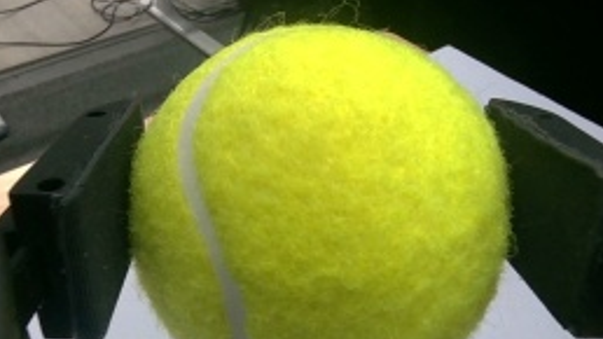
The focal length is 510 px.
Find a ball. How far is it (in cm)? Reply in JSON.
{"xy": [319, 213], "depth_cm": 7.7}
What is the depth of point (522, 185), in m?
0.098
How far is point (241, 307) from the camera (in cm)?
8.2
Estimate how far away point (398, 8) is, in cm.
154.3
